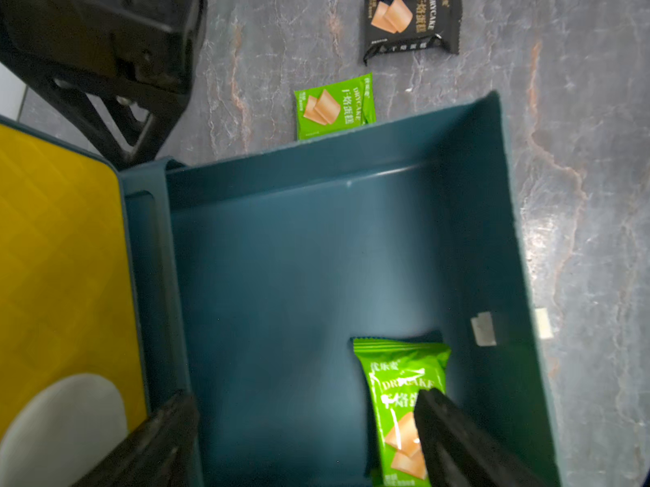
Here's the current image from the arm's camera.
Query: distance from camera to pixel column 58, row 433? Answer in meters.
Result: around 0.069 m
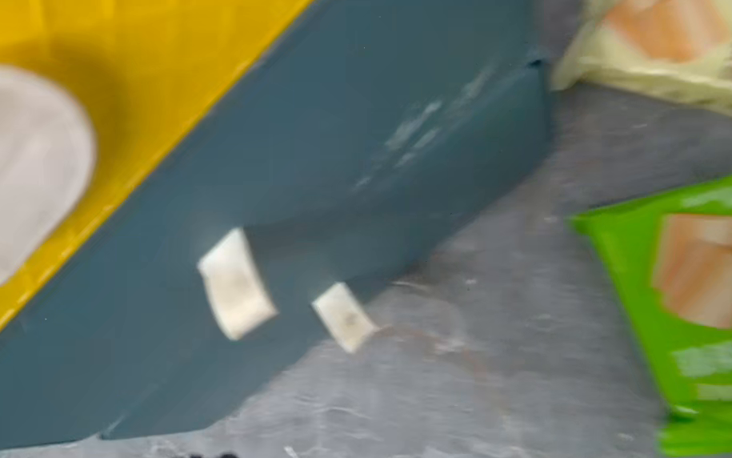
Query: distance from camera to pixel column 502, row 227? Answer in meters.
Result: around 0.233 m
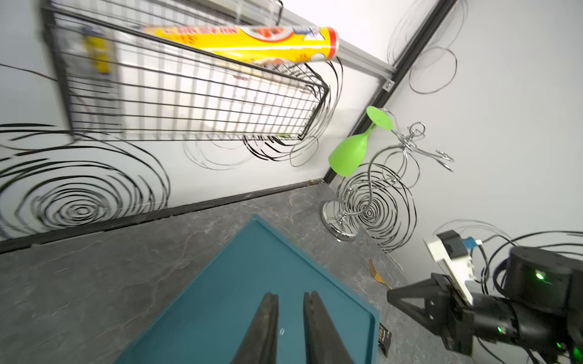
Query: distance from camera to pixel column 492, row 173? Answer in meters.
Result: around 0.529 m
